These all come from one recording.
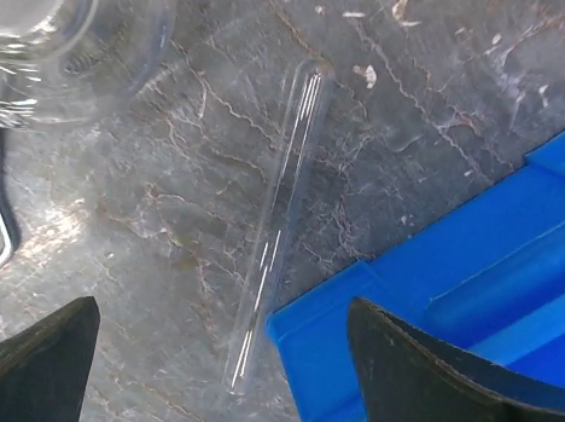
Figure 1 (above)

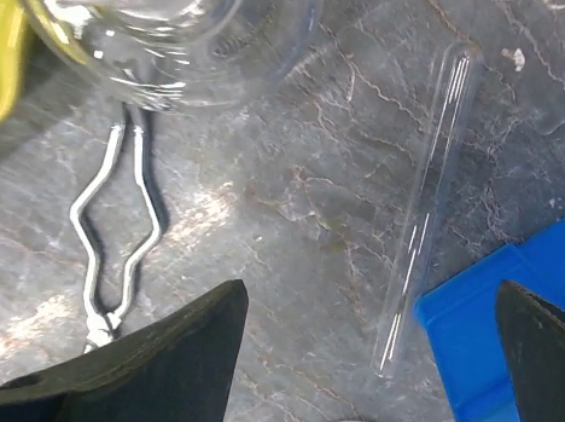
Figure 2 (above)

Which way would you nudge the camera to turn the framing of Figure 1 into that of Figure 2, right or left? left
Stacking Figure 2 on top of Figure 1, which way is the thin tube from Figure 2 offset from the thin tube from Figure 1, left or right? right
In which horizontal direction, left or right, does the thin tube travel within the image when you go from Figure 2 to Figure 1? left
